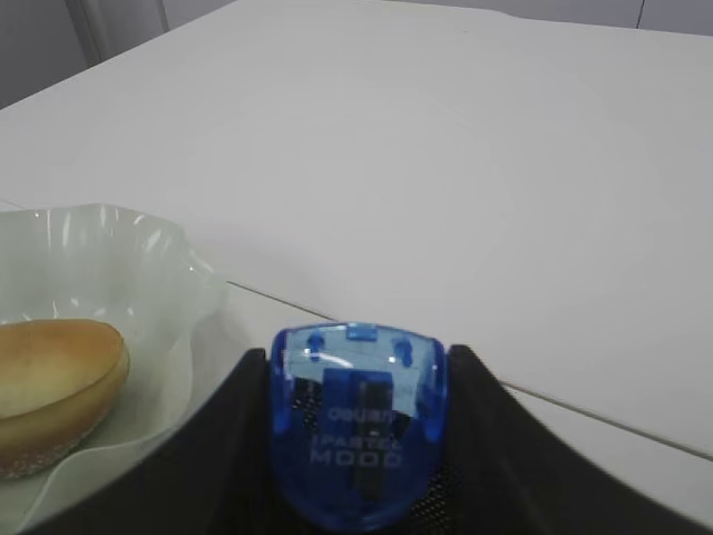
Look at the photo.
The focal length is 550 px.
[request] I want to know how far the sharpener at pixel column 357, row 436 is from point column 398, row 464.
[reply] 1.0 centimetres
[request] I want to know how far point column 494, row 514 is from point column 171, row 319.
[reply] 26.5 centimetres
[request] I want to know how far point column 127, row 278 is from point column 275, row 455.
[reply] 26.0 centimetres
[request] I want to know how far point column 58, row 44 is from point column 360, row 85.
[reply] 96.3 centimetres
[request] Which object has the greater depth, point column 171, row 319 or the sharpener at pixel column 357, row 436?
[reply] Point column 171, row 319
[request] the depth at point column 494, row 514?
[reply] 7.5 centimetres
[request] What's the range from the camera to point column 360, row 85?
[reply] 61.4 centimetres
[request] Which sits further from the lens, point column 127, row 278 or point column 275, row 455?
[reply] Point column 127, row 278
